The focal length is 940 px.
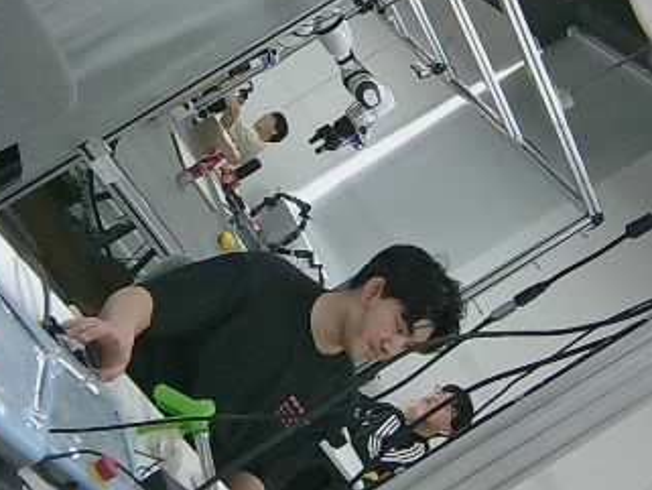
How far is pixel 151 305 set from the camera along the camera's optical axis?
1.85 meters

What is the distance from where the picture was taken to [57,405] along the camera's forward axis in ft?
3.69

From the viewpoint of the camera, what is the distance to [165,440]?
1497 millimetres

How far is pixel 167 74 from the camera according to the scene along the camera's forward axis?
8.105 feet

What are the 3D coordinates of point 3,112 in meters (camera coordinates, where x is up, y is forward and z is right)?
(0.259, 1.828, -0.632)

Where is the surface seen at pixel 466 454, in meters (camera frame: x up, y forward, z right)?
(-0.179, 0.827, 0.121)

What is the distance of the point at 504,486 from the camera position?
2.732ft

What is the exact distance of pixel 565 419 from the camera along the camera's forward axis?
82.6 cm

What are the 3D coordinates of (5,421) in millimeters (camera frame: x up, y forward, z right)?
(-152, 835, -279)

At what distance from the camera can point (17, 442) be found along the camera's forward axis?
2.776 feet

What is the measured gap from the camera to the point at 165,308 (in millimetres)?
1885

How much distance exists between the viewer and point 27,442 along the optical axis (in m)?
0.86
